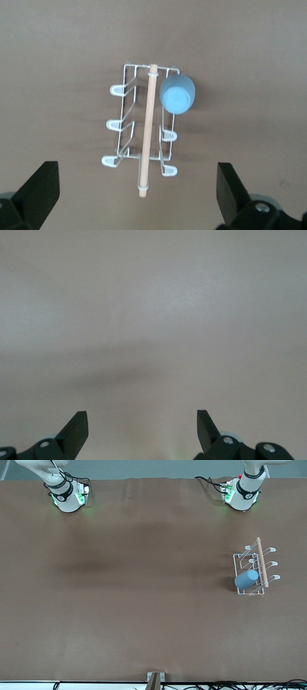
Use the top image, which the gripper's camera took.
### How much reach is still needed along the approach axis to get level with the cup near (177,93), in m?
0.337

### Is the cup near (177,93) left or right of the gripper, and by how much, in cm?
right: 5.3

